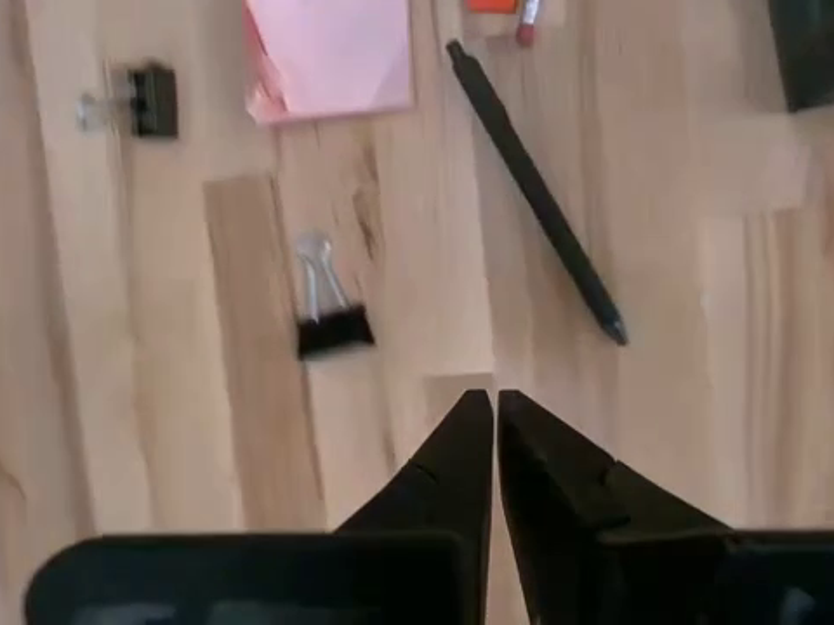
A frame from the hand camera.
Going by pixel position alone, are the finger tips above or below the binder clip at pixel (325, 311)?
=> below
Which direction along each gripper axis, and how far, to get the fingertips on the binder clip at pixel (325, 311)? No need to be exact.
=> left 7 cm, down 4 cm and forward 15 cm
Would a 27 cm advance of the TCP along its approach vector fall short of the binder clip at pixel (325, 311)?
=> no
